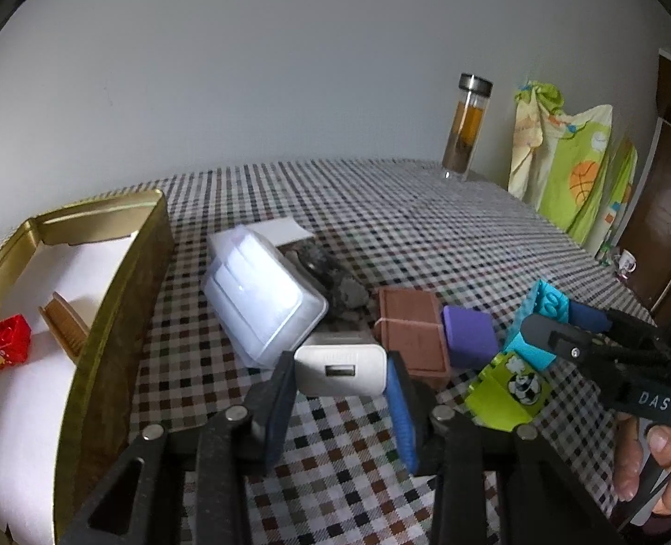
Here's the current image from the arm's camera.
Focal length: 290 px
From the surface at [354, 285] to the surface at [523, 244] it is 0.293 meters.
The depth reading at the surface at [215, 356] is 0.151 meters.
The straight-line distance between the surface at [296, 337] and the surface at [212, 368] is 0.055 meters.
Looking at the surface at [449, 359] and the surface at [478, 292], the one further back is the surface at [478, 292].
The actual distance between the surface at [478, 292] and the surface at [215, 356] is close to 0.215 meters.
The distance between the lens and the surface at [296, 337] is 0.139 meters.
